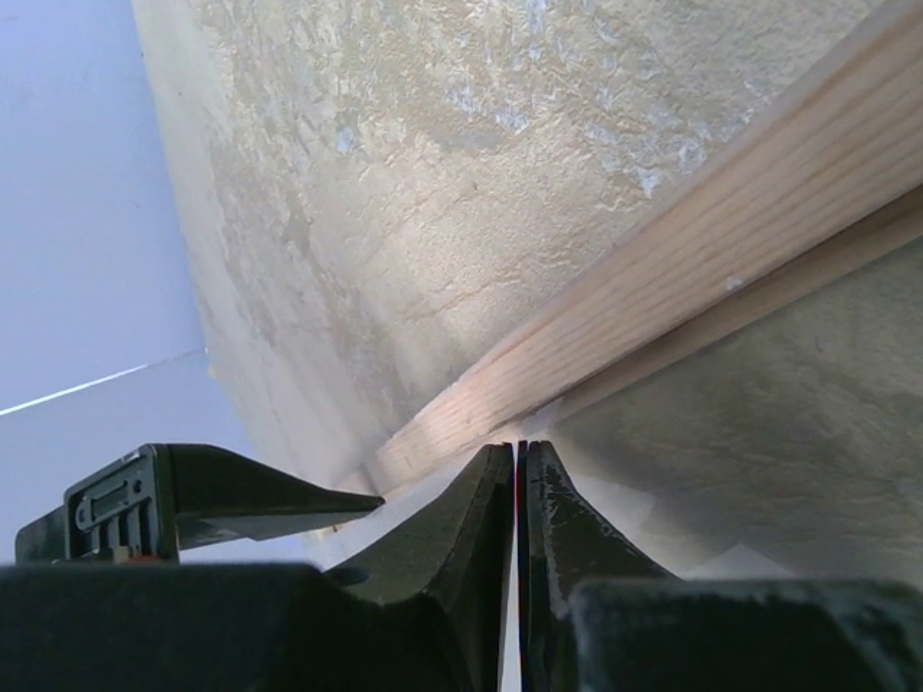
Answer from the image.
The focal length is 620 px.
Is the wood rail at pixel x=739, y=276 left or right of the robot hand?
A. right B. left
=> A
